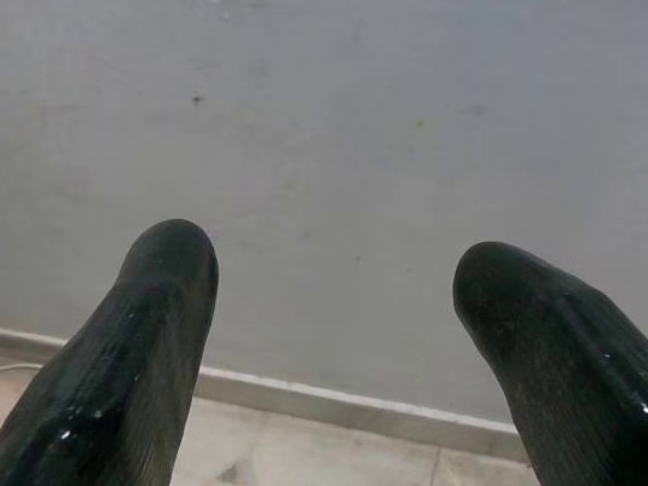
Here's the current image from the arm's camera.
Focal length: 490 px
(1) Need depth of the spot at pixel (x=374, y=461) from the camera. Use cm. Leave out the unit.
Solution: 96.1
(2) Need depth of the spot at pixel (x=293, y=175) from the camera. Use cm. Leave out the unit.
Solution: 78.0
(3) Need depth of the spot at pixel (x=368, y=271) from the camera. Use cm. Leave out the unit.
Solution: 83.4
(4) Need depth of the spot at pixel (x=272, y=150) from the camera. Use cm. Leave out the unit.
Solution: 76.8
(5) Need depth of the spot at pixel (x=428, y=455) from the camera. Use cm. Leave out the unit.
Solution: 98.6
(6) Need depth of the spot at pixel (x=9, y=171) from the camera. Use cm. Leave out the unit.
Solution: 84.4
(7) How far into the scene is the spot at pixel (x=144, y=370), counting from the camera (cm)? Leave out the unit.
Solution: 6.1
